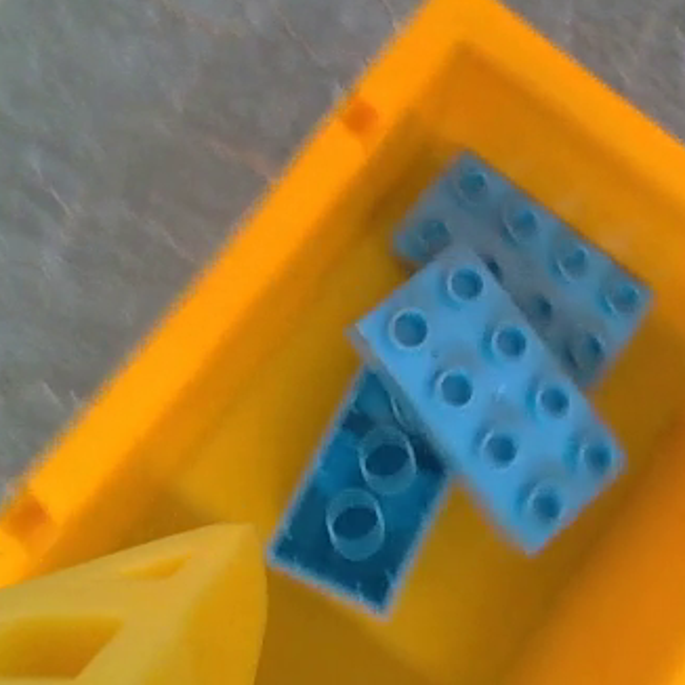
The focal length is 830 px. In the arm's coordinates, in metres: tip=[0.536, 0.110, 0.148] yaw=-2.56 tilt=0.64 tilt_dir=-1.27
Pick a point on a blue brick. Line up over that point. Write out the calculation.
Blue brick: pixel (469, 372)
Spot straight below the gripper: (396, 477)
Offset right in the picture ≈ 0.015 m
Offset up in the picture ≈ 0.023 m
Picture right, in the arm's axes = (cos(yaw), sin(yaw)) = (cos(-2.56), sin(-2.56)) = (-0.836, -0.549)
Picture up, in the arm's axes = (-sin(yaw), cos(yaw)) = (0.549, -0.836)
Move = offset right × picture right + offset up × picture up = 0.015 × (-0.836, -0.549) + 0.023 × (0.549, -0.836) = (0.000, -0.027) m
New position = tip + move = (0.536, 0.110) + (0.000, -0.027) = (0.536, 0.083) m
Distance to move = √(0.000² + (-0.027)²) = 0.027 m
Already lined up (within 0.02 m)? 0.027 ≥ 0.02, so no
